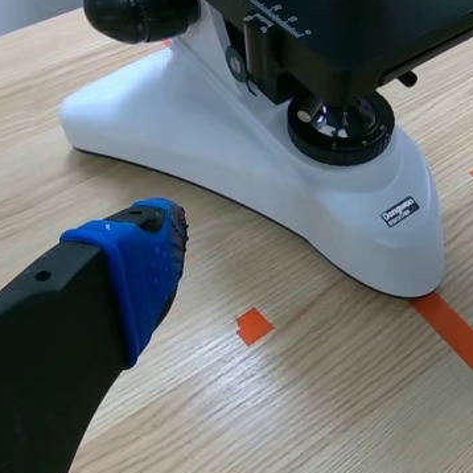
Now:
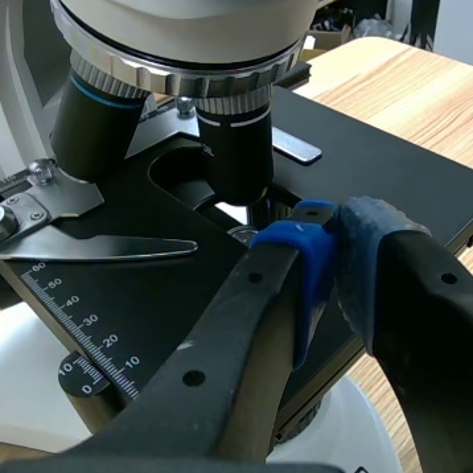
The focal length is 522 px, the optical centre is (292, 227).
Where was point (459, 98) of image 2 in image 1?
out of view
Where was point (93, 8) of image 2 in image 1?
out of view
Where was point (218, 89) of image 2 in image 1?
out of view
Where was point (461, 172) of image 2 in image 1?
out of view
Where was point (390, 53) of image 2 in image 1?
out of view
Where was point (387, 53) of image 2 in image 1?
out of view
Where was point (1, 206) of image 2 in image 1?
out of view
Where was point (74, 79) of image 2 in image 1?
out of view
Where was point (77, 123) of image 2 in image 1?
out of view
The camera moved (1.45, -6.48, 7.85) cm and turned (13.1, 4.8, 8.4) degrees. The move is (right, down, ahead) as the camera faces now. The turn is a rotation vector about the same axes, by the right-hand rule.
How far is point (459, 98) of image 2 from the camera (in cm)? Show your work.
In image 1: out of view, so can't triangulate
Estimated depth: about 61.0 cm
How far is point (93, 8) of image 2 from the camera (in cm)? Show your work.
In image 1: out of view, so can't triangulate
Estimated depth: about 11.4 cm
